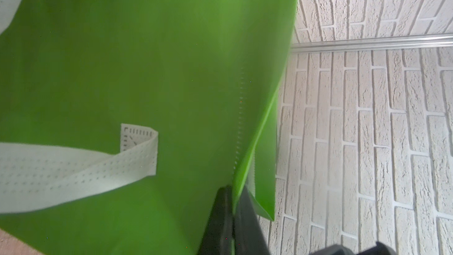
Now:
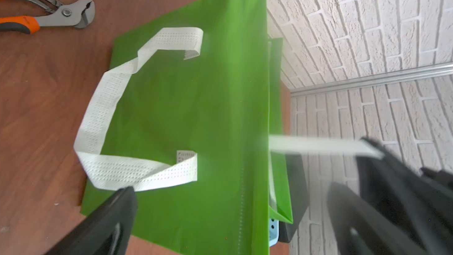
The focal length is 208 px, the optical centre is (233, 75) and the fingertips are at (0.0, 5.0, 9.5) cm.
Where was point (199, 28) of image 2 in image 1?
out of view
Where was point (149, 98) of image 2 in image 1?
[66, 31]
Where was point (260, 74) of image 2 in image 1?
[278, 1]
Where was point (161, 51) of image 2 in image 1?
out of view
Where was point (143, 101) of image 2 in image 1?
[59, 36]
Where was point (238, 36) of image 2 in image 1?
out of view
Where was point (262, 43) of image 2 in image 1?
out of view
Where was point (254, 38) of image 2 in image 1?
out of view
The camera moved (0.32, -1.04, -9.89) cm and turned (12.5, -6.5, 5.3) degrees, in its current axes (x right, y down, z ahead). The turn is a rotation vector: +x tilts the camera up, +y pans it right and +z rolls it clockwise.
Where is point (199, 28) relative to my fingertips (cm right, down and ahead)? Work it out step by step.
Same point in image 1: out of view, so can't triangulate
Depth by eye ≈ 21.8 cm
Right of the camera ≈ -3.6 cm
Down from the camera ≈ -4.6 cm
Offset = (right, down, depth) − fingertips = (-3.6, -4.6, 21.8) − (0.0, 5.0, 9.5) = (-3.6, -9.6, 12.3) cm
Between the fingers? no
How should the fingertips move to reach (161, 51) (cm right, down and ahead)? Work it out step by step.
Same point in image 1: out of view, so can't triangulate
Depth by eye ≈ 25.0 cm
Right of the camera ≈ -8.6 cm
Down from the camera ≈ -2.7 cm
Offset = (right, down, depth) − fingertips = (-8.6, -2.7, 25.0) − (0.0, 5.0, 9.5) = (-8.6, -7.7, 15.5) cm
Between the fingers? no
